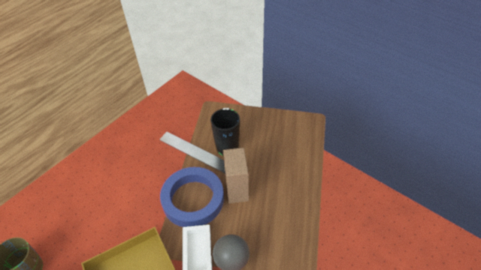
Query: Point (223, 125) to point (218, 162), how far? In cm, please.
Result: 7 cm.
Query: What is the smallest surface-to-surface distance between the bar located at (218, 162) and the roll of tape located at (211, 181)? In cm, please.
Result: 2 cm.
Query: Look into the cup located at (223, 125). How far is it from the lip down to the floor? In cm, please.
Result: 8 cm.
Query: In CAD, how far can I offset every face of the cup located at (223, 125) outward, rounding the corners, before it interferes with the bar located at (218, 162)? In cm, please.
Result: 1 cm.
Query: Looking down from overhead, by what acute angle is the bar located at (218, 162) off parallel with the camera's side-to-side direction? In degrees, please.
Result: 32°.
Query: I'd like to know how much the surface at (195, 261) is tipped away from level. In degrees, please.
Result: 0°.
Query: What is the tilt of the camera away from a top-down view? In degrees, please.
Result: 40°.
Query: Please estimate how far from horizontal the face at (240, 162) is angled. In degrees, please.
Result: 0°.
